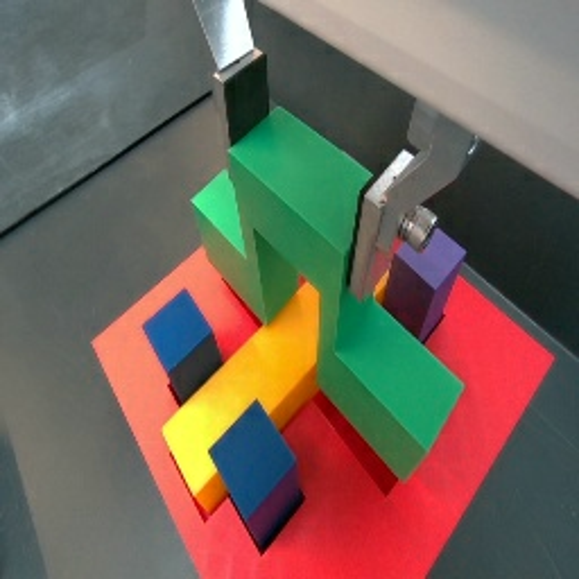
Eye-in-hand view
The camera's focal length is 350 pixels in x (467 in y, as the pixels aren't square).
Input: Say how far the spot at pixel 215,412 is from the spot at pixel 530,381. I need it in cm. A rough figure will do.
Output: about 20cm
Input: What distance separates the spot at pixel 215,412 from the camera, in cm? A rough figure will do.
Output: about 20cm
Input: How big is the depth gap between the spot at pixel 23,455 and the spot at pixel 310,523, in cm? A rough figure will do.
Output: about 8cm
Input: I want to know how far the spot at pixel 136,546 is from the camera. I need it in cm. A rough figure will do.
Output: about 25cm
Input: how much deeper in the frame is the spot at pixel 530,381 than the spot at pixel 363,433
I need it in cm. A rough figure will do.
Output: about 3cm
Input: Estimate the distance from the camera to the spot at pixel 277,512. I need it in cm. A rough figure will do.
Output: about 18cm
Input: What distance is there between the spot at pixel 363,433 and the spot at pixel 310,523, in cm? A rough figure will do.
Output: about 5cm
